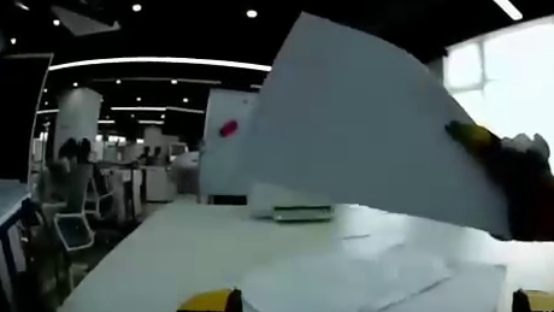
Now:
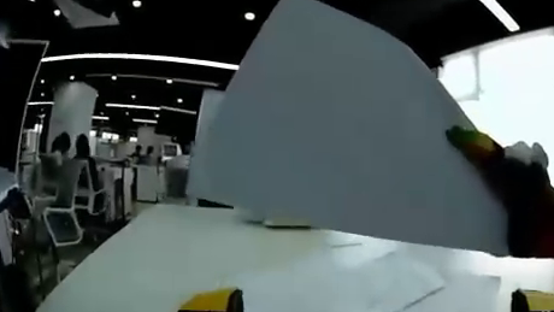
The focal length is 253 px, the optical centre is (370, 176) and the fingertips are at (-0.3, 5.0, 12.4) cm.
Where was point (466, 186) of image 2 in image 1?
[464, 174]
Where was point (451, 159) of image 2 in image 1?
[449, 151]
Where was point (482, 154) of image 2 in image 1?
[479, 145]
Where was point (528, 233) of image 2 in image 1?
[528, 218]
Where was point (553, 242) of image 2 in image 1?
[553, 226]
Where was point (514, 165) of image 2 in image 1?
[511, 154]
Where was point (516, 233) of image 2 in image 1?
[516, 217]
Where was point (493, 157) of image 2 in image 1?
[490, 147]
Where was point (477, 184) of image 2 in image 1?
[475, 173]
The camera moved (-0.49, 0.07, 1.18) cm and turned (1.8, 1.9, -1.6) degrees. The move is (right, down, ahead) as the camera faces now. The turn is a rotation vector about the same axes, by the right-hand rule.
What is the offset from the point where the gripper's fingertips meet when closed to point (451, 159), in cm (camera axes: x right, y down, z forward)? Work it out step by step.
In image 1: (449, 151)
Lens distortion: too large to triangulate
Depth by eye ≈ 23.5 cm
Right of the camera ≈ 7.7 cm
Down from the camera ≈ -1.6 cm
Offset = (right, down, depth) - fingertips = (7.7, -1.6, 23.5) - (-0.3, 5.0, 12.4) = (8.0, -6.6, 11.1) cm
If I closed now, would that point be between the fingertips? no
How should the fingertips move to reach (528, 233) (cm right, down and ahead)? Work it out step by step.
In image 1: (528, 218)
Lens distortion: large, but it mostly cancels out here
With the camera's turn undone = (528, 218) rotated by (-1.8, -1.9, 1.6) degrees = (516, 230)
Parallax in x = 516 - 528 = -12 px
Pixels from centre = 516 - 370 = 146 px
Depth = (focal length · move right - pixels from centre · move ahead) / parallax = (253 · (-0.49) - 146 · 1.18) / (-12) = (-123.97 - 172.28) / (-12) = -296.25 / (-12) = 24.7 cm
Right of the camera ≈ 18.2 cm
Down from the camera ≈ 6.6 cm
Offset = (right, down, depth) - fingertips = (18.2, 6.6, 24.7) - (-0.3, 5.0, 12.4) = (18.5, 1.6, 12.3) cm
If I closed now, would that point be between the fingertips? no
